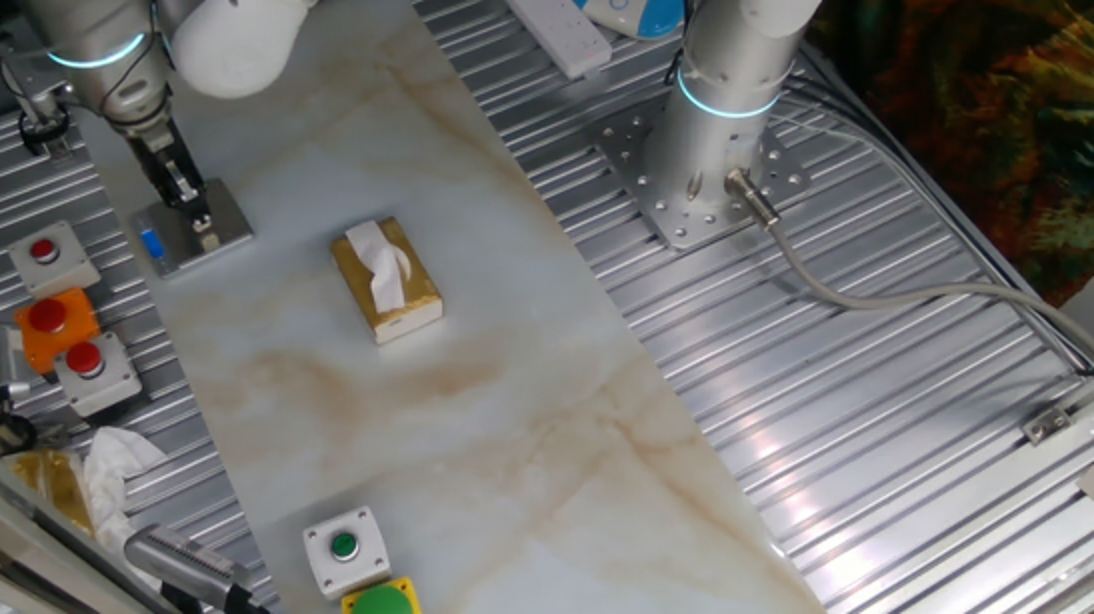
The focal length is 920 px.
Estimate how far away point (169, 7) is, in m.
0.76
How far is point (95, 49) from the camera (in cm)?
83.3
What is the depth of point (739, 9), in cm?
94.8
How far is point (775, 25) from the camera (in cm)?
95.6
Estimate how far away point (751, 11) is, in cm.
93.9
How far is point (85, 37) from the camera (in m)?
0.82
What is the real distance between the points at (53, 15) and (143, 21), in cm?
9.7
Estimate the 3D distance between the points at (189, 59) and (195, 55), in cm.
0.7
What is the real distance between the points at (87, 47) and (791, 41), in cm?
70.8
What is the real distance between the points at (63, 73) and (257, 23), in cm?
24.7
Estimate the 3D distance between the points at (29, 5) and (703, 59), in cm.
67.7
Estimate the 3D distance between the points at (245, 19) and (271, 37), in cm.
2.9
